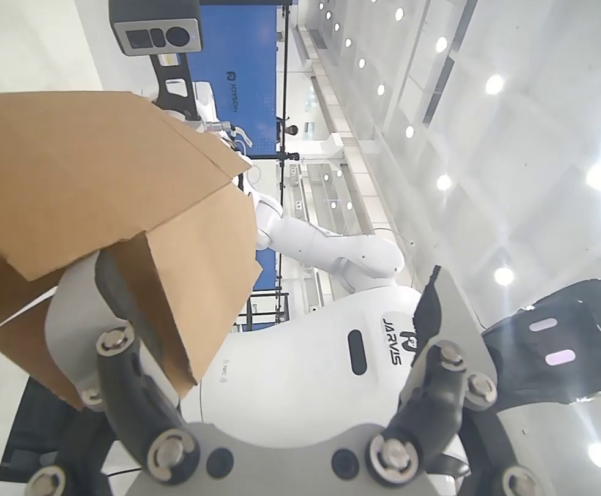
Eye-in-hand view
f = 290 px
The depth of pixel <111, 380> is 2.6 inches.
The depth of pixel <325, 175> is 305.4 inches.
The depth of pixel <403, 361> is 15.9 inches.
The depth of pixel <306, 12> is 304.3 inches.
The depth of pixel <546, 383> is 16.3 inches.
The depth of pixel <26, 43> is 13.4 inches.
